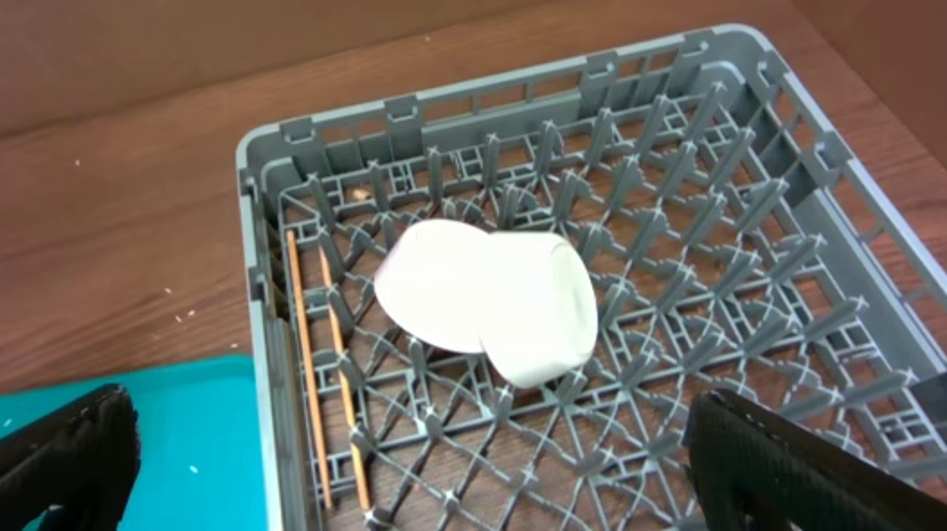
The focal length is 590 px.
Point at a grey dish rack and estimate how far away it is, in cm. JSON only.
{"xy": [656, 146], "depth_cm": 58.5}
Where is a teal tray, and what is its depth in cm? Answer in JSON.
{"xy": [198, 492], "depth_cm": 46.0}
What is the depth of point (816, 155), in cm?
48.1
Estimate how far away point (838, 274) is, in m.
0.48
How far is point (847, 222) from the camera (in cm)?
46.6
